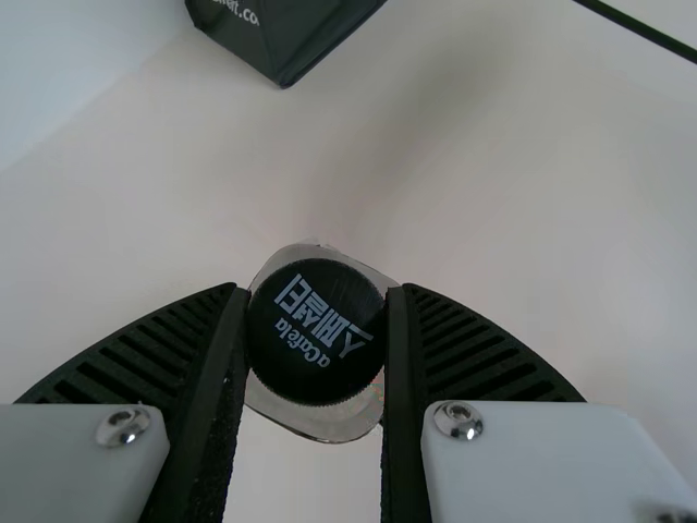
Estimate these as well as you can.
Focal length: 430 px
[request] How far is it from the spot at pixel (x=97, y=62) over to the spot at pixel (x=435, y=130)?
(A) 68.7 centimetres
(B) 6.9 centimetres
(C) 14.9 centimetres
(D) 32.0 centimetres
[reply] D
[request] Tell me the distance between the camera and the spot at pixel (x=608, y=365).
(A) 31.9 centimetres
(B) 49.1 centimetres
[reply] A
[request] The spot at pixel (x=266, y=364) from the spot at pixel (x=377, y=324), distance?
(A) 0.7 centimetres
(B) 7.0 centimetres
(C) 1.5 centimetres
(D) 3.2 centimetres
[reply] D
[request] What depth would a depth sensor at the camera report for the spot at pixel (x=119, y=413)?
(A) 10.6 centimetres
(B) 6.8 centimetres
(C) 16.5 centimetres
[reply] B
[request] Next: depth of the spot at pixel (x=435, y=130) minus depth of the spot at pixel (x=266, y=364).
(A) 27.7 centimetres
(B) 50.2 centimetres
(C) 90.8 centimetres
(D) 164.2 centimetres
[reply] A
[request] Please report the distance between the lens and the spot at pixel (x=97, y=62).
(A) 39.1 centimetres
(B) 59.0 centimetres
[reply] A
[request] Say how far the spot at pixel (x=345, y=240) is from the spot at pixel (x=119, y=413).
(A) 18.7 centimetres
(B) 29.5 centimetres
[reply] B
